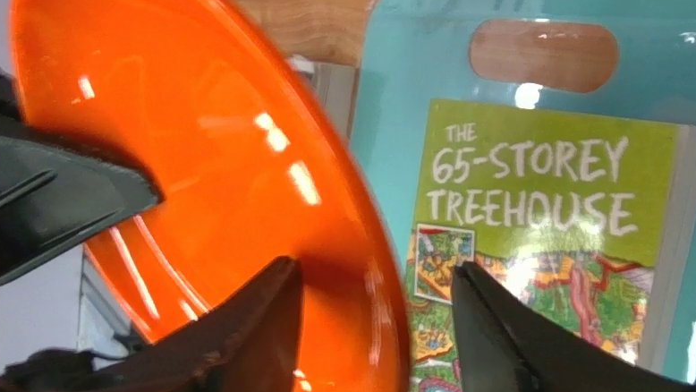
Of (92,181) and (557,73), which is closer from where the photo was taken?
(92,181)

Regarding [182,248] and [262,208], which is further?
[182,248]

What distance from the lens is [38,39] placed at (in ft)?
0.537

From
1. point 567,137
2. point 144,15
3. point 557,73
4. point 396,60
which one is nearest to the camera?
point 144,15

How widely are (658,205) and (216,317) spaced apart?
16.9cm

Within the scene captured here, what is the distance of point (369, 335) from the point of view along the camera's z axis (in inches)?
5.28

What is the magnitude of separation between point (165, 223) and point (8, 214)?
0.187 ft

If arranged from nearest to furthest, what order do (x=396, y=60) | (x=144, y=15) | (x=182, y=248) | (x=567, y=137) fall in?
(x=144, y=15)
(x=182, y=248)
(x=567, y=137)
(x=396, y=60)

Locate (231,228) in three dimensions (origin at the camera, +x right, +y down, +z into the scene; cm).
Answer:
(-3.4, 1.0, 17.2)

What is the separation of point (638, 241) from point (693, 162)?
3.5 cm

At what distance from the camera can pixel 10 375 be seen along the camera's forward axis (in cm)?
50.6

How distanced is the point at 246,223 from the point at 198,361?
8.3cm

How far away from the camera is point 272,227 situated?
15.6 centimetres

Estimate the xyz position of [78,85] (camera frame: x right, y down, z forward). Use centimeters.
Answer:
(-7.9, -3.2, 17.4)

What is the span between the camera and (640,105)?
0.773 feet

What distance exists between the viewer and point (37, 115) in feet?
0.610

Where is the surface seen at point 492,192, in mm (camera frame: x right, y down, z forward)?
(67, -1, 264)

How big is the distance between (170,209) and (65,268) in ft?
2.498

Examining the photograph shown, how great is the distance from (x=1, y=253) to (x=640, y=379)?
0.211 m

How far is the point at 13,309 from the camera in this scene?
81.6cm

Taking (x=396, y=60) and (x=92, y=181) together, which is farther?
(x=396, y=60)

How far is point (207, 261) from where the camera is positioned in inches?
7.43

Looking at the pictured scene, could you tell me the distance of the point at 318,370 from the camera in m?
0.156
